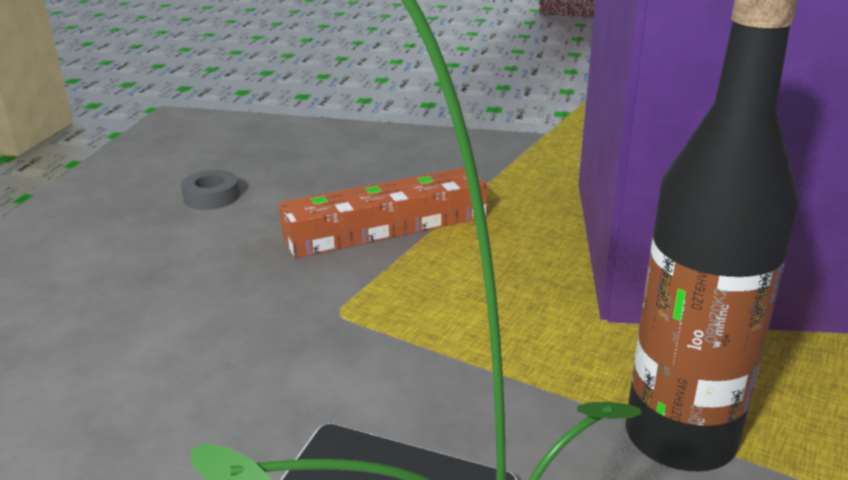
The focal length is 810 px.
Say whether point (x=628, y=359) sits closer to the lens than the bottle @ (x=717, y=257) does.
no
Need to know how much deeper point (x=3, y=173) is than the box @ (x=376, y=212). Roughly is fine.
~1695 mm
Depth to point (x=829, y=113), please. Roughly is fine.
~571 mm
Please verify whether the lens is less than 900 mm from point (x=710, y=305).
yes
Depth reading at point (x=126, y=228)? Roughly is fine.
~826 mm
Length of the straight line joining the box @ (x=376, y=212) and the bottle @ (x=717, y=257)? Roughly is fine.
~392 mm
Could you work out the distance between point (x=3, y=173) and point (x=126, y=228)? Roughly is fine.
~1930 mm
